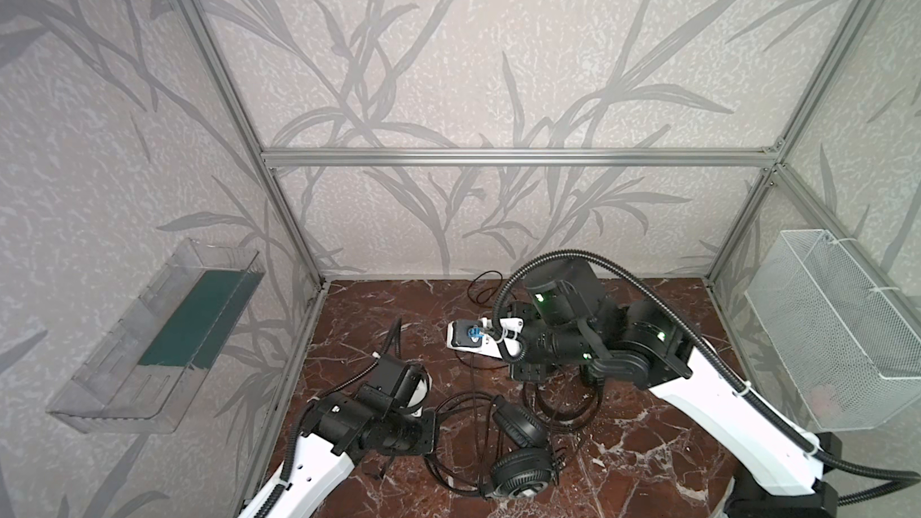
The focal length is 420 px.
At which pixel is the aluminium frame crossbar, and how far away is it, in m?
(270, 156), 0.955 m
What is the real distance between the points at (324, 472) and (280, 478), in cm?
4.3
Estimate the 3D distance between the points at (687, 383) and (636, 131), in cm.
74.3
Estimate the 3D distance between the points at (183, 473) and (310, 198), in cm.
67.0
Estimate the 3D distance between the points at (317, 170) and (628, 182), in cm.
76.8
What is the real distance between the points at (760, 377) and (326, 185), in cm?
120.7
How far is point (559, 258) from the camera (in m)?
0.44
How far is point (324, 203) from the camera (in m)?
1.07
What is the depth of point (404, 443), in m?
0.62
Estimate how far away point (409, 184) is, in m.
1.04
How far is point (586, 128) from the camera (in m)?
0.94
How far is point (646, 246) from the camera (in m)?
1.22
